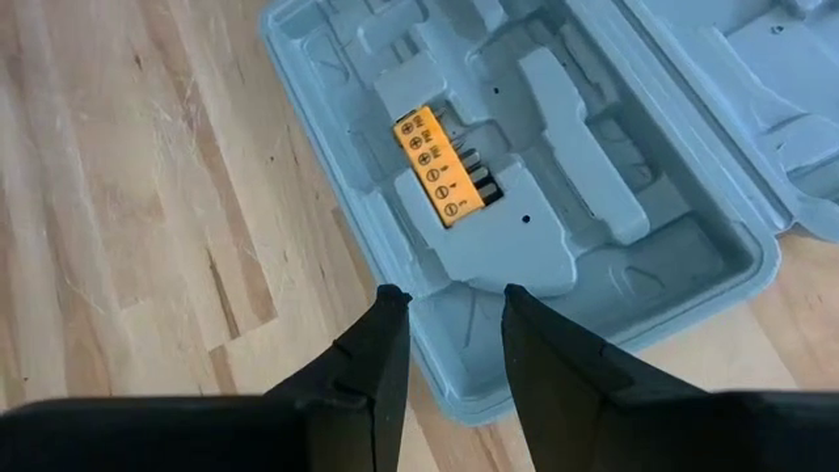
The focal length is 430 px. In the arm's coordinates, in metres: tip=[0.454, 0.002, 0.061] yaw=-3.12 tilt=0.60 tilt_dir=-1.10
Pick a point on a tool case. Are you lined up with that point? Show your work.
Tool case: at (639, 110)
Where the gripper would land if lowered straight down: (490, 312)
Offset right in the image ≈ 0.054 m
Offset up in the image ≈ 0.068 m
Image right, in the arm's axes = (cos(yaw), sin(yaw)) = (cos(-3.12), sin(-3.12)) = (-1.000, -0.022)
Image up, in the arm's axes = (-sin(yaw), cos(yaw)) = (0.022, -1.000)
Move = offset right × image right + offset up × image up = 0.054 × (-1.000, -0.022) + 0.068 × (0.022, -1.000) = (-0.053, -0.069) m
New position = tip + move = (0.454, 0.002) + (-0.053, -0.069) = (0.401, -0.067) m
Distance to move = √((-0.053)² + (-0.069)²) = 0.087 m
Lined up (within 0.02 m)? 0.087 ≥ 0.02, so no
